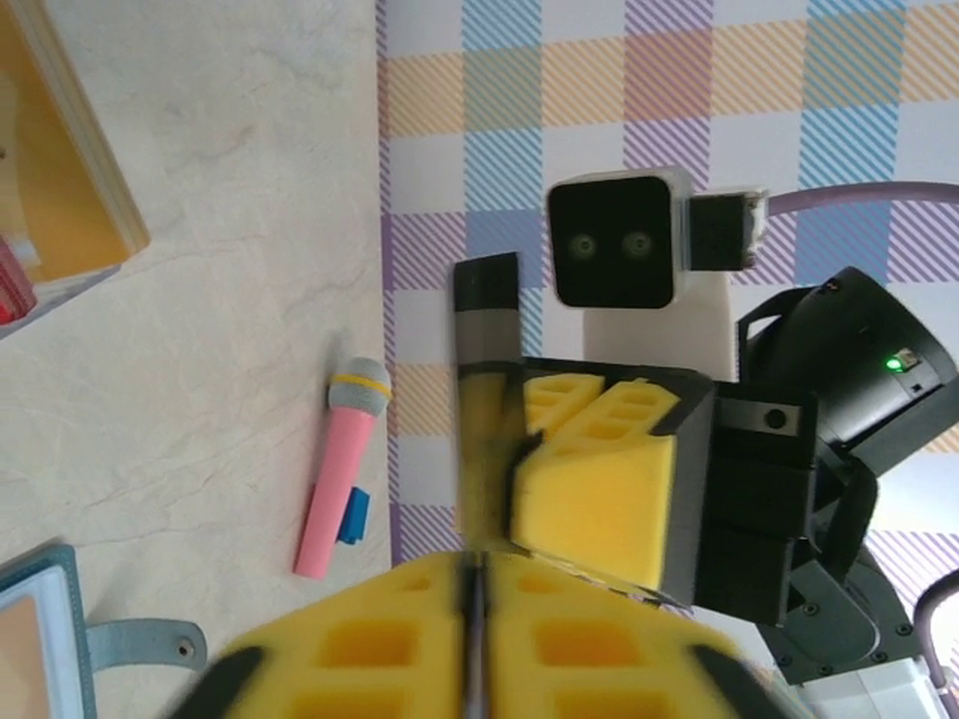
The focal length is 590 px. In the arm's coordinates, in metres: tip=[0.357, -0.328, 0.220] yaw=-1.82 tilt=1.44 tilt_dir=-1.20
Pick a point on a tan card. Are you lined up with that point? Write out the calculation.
Tan card: at (53, 150)
Spot straight below the gripper: left of the image
Offset right in the image ≈ 0.031 m
Offset up in the image ≈ 0.103 m
Image right, in the arm's axes = (cos(yaw), sin(yaw)) = (cos(-1.82), sin(-1.82)) = (-0.247, -0.969)
Image up, in the arm's axes = (-sin(yaw), cos(yaw)) = (0.969, -0.247)
Move = offset right × image right + offset up × image up = 0.031 × (-0.247, -0.969) + 0.103 × (0.969, -0.247) = (0.092, -0.055) m
New position = tip + move = (0.357, -0.328) + (0.092, -0.055) = (0.449, -0.383) m
Distance to move = √(0.092² + (-0.055)²) = 0.107 m
Lined up (within 0.02 m)? 0.107 ≥ 0.02, so no
